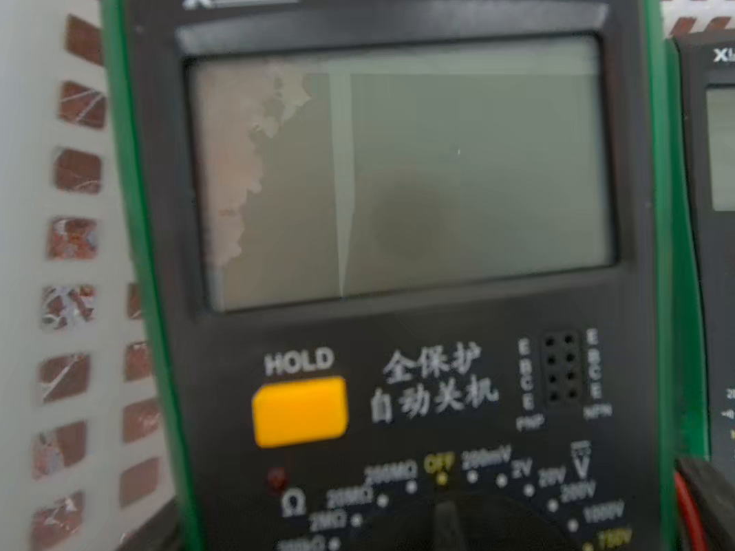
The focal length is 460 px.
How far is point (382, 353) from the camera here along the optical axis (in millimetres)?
69

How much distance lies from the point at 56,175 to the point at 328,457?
0.194 ft

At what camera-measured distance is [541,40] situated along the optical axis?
6.2 cm

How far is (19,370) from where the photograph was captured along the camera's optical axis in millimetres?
80

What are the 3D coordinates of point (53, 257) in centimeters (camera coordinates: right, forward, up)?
(-4.7, 8.3, 0.3)

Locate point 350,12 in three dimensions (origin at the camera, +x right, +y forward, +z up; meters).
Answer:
(-0.002, 0.063, 0.035)

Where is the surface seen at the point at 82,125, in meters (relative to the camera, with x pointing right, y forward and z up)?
(-0.046, 0.085, 0.024)

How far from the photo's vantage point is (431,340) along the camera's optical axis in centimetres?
6.8

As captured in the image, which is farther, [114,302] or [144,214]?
[114,302]

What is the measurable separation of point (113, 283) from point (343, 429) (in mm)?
50

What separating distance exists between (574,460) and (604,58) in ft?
0.185

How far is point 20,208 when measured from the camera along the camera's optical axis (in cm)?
7.8

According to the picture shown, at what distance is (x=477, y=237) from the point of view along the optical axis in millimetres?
66

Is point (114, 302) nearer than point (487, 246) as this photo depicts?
No

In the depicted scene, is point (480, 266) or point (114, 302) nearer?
point (480, 266)

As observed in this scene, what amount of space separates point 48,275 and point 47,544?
38 millimetres

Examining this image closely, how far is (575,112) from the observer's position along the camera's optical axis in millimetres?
62

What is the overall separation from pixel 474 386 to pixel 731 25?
0.423ft

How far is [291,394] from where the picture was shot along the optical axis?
71 mm

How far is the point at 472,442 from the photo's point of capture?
6.9 cm
